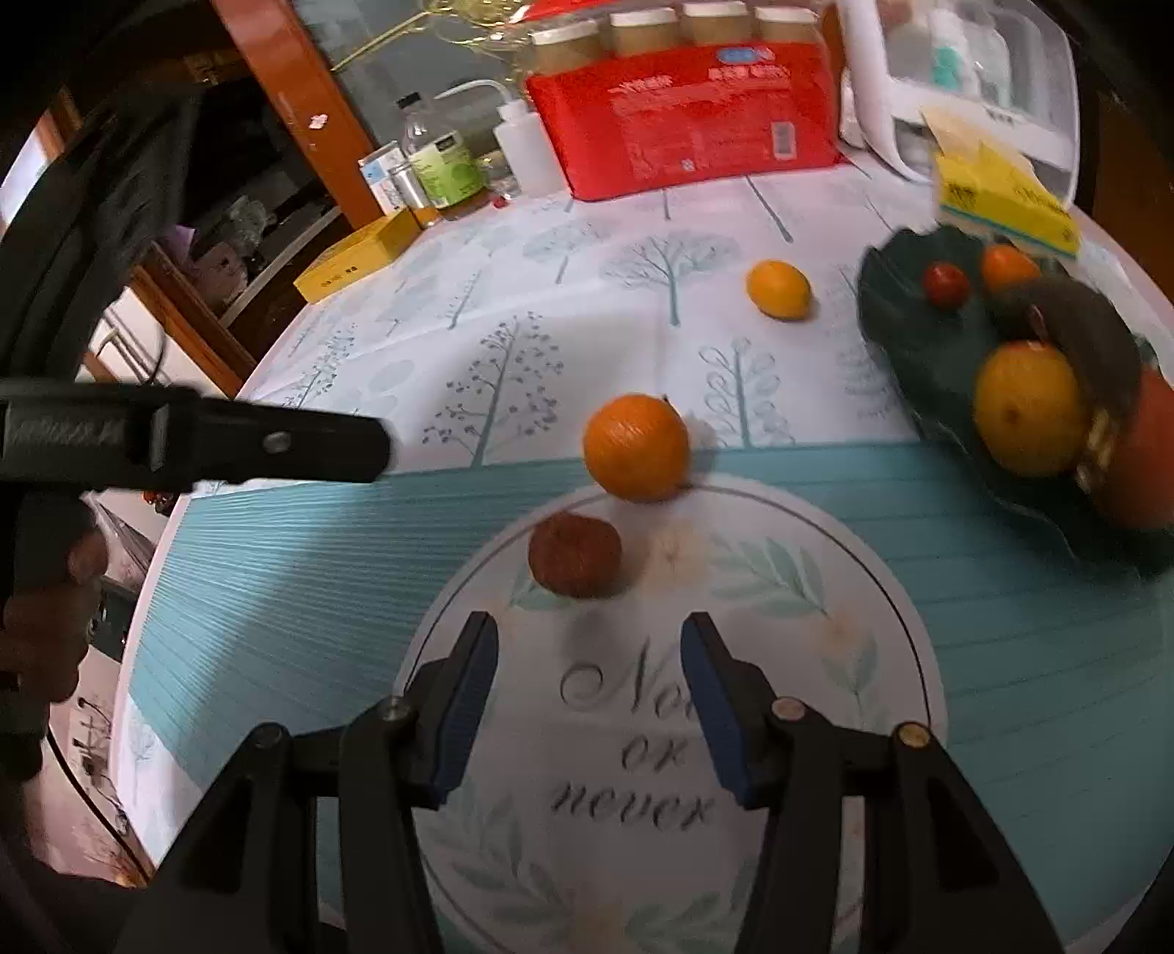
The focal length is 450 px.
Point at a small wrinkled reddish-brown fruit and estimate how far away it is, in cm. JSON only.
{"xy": [574, 555], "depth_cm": 14.1}
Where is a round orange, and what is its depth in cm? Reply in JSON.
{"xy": [637, 446], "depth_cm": 15.0}
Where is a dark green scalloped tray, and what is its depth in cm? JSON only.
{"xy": [903, 323], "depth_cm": 16.6}
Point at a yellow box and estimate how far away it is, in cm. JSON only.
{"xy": [360, 266], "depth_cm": 47.3}
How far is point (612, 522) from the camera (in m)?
0.176
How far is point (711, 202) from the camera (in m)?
0.308
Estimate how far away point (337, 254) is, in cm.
46.6
